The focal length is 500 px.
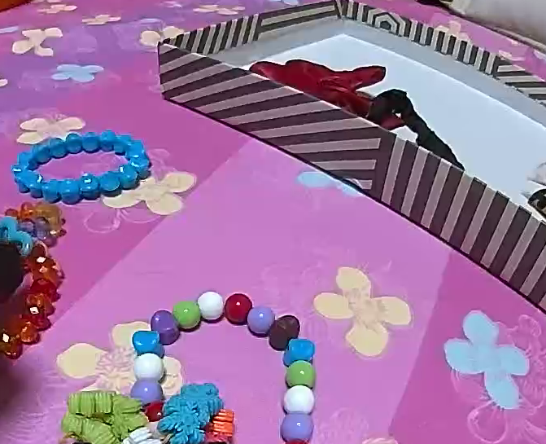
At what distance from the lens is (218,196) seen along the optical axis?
0.227 meters

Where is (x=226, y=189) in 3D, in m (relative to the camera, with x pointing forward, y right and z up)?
(0.233, -0.021, 0.015)

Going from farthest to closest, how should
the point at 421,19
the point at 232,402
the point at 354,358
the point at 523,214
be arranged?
1. the point at 421,19
2. the point at 523,214
3. the point at 354,358
4. the point at 232,402

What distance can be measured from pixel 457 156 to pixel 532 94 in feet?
0.455

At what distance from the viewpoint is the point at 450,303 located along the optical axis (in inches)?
7.69

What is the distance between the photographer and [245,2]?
1.742ft

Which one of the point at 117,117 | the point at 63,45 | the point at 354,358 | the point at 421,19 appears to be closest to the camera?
the point at 354,358

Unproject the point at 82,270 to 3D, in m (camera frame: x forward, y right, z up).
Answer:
(0.181, -0.072, -0.018)

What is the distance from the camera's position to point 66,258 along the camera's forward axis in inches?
7.31

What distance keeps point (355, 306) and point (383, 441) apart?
0.180 feet

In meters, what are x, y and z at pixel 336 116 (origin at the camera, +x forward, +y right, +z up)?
(0.230, 0.031, 0.049)

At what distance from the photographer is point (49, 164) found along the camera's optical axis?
0.237 meters

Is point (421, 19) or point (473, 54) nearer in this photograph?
point (473, 54)

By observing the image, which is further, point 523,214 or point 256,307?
point 523,214

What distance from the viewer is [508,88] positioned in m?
0.373

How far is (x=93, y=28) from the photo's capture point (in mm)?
392

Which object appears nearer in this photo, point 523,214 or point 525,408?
point 525,408

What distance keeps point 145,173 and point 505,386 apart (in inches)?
7.10

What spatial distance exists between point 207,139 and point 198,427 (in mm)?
174

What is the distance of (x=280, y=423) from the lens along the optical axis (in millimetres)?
142

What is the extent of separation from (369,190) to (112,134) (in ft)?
0.433

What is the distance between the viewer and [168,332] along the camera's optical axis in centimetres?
15.8

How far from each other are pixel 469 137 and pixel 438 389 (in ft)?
0.678
